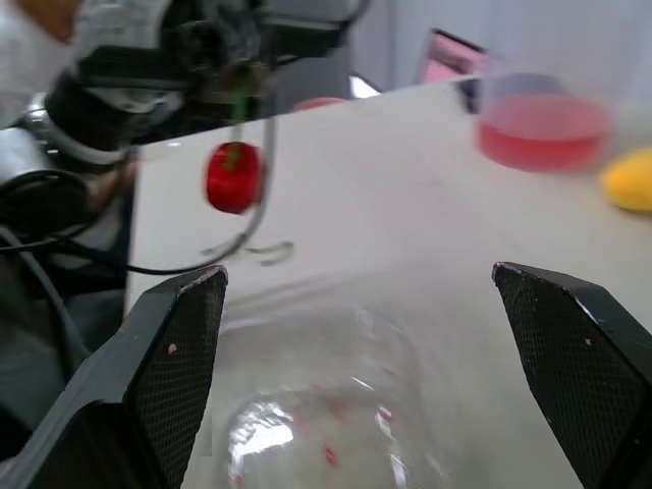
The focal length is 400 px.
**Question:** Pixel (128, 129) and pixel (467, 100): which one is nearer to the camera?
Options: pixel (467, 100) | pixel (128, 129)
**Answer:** pixel (128, 129)

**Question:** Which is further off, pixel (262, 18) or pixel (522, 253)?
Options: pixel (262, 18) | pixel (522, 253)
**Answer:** pixel (522, 253)

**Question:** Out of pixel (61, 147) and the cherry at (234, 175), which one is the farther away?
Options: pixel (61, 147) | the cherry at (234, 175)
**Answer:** pixel (61, 147)

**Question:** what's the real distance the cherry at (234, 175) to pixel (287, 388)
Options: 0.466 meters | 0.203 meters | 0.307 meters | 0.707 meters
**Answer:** 0.203 meters

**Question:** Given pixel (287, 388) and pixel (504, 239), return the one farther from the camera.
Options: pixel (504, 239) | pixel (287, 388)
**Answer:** pixel (504, 239)

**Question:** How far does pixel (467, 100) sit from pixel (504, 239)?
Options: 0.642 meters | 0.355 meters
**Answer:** 0.355 meters

